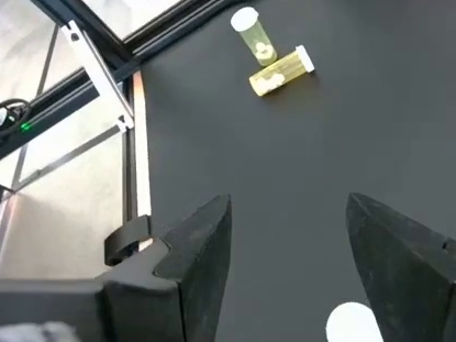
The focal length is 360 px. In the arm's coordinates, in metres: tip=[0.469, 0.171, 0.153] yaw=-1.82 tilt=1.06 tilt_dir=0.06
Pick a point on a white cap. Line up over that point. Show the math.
White cap: pixel (351, 323)
Where the gripper would land: (392, 303)
Gap right in the picture ≈ -0.012 m
Gap up in the picture ≈ -0.018 m
Picture right, in the arm's axes = (cos(yaw), sin(yaw)) = (cos(-1.82), sin(-1.82)) = (-0.247, -0.969)
Picture up, in the arm's axes = (-sin(yaw), cos(yaw)) = (0.969, -0.247)
Move = gap right * picture right + gap up * picture up = -0.012 * (-0.247, -0.969) + (-0.018) * (0.969, -0.247) = (-0.014, 0.016) m
New position = tip + move = (0.469, 0.171) + (-0.014, 0.016) = (0.455, 0.187) m
Length of the move = sqrt((-0.014)^2 + 0.016^2) = 0.021 m
Lined up before moving (within 0.02 m)? 0.021 >= 0.02, so no
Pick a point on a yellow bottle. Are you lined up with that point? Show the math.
Yellow bottle: pixel (280, 69)
Where the gripper would land: (392, 303)
Gap right in the picture ≈ -0.056 m
Gap up in the picture ≈ 0.219 m
Picture right, in the arm's axes = (cos(yaw), sin(yaw)) = (cos(-1.82), sin(-1.82)) = (-0.247, -0.969)
Picture up, in the arm's axes = (-sin(yaw), cos(yaw)) = (0.969, -0.247)
Move = gap right * picture right + gap up * picture up = -0.056 * (-0.247, -0.969) + 0.219 * (0.969, -0.247) = (0.226, 0.000) m
New position = tip + move = (0.469, 0.171) + (0.226, 0.000) = (0.695, 0.171) m
Length of the move = sqrt(0.226^2 + 0.000^2) = 0.226 m
Lined up (within 0.02 m)? 0.226 >= 0.02, so no
